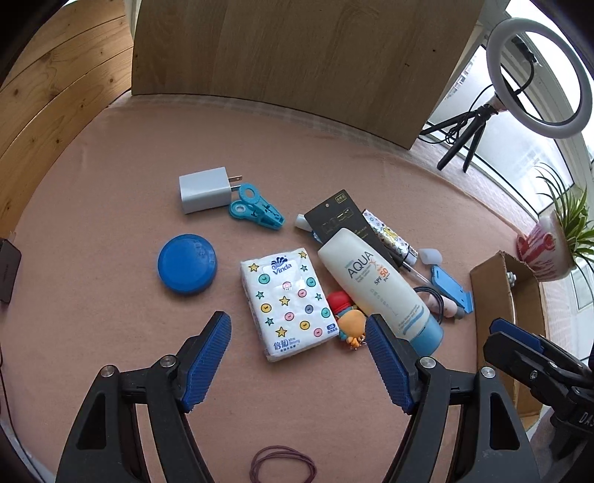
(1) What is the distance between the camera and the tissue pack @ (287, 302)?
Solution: 15.6 cm
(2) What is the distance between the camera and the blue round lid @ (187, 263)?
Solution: 16.3 cm
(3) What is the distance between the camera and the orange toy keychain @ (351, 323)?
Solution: 17.4 cm
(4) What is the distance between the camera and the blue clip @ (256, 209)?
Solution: 19.5 cm
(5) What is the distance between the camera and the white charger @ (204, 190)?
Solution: 18.6 cm
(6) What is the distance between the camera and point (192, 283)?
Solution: 15.9 cm
